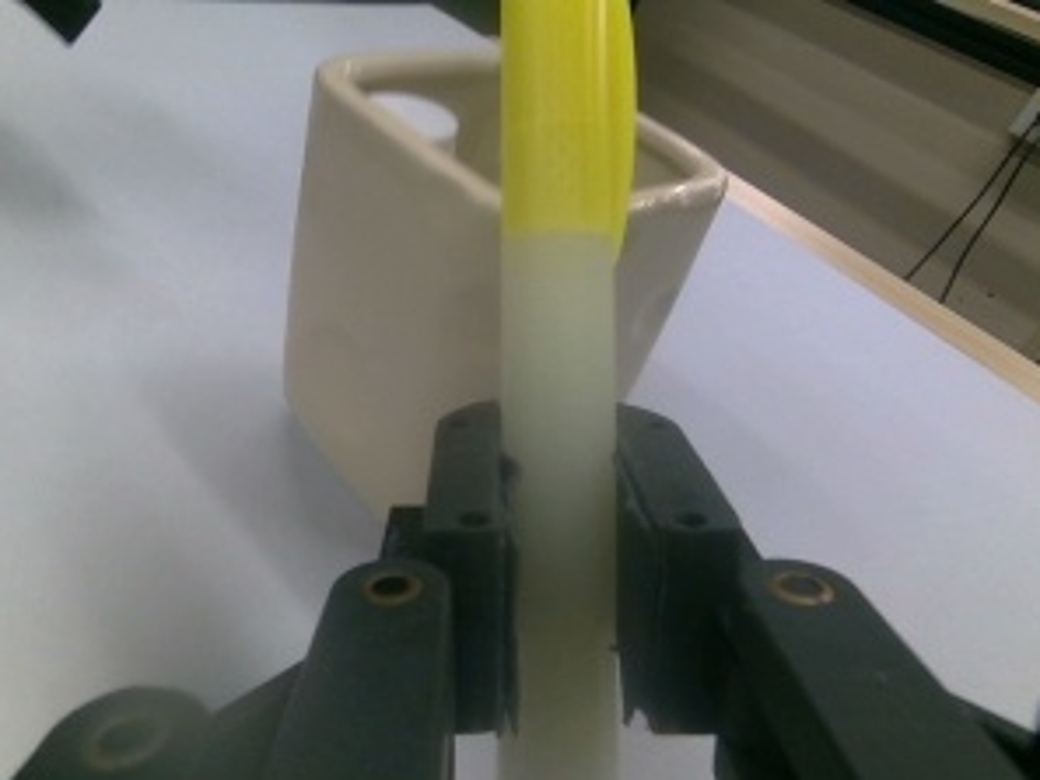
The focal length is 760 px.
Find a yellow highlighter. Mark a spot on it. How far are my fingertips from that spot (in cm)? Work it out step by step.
Where the fingertips would meet: pixel (545, 463), depth ≈ 11.2 cm
Yellow highlighter: pixel (565, 36), depth ≈ 9.0 cm
Forward = object depth - fingertip depth = 9.0 - 11.2 = -2.2 cm
Right of the fingertips ≈ 0.1 cm
Down from the fingertips ≈ -5.2 cm
Distance = √(forward² + right² + down²) = √((-2.2)² + 0.1² + (-5.2)²) = 5.6 cm
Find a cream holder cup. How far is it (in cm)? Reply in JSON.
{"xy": [390, 330], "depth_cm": 17.0}
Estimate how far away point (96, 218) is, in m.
0.29
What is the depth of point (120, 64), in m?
0.39
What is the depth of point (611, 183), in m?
0.09
